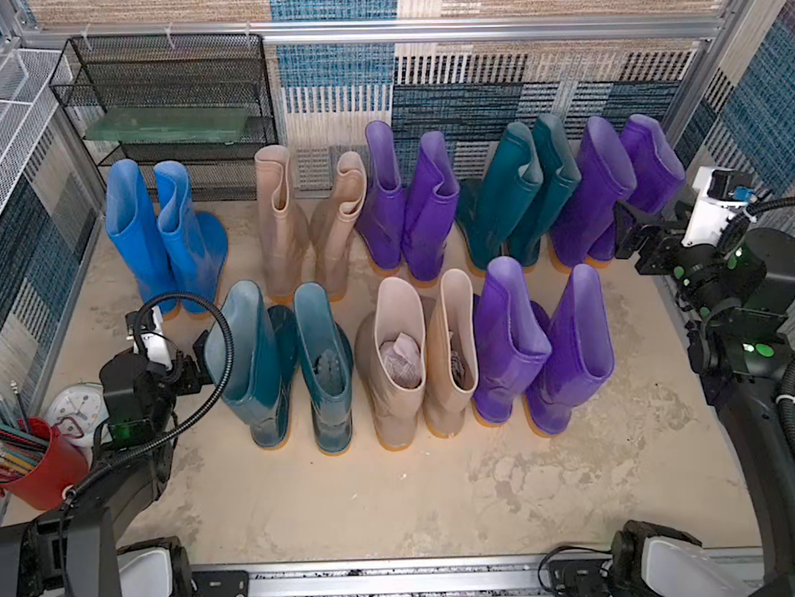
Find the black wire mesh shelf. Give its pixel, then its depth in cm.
(205, 104), 109.6 cm
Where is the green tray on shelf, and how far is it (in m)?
(121, 124), 0.997 m
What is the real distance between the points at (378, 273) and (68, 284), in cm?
62.5
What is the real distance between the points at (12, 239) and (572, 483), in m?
0.979
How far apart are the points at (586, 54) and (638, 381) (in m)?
0.589
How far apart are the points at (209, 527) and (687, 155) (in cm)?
108.4
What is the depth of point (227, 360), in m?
0.656
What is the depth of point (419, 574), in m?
0.787
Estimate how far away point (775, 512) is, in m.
0.455
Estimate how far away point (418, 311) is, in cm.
72.2
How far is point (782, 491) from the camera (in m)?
0.454
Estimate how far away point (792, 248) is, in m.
0.547
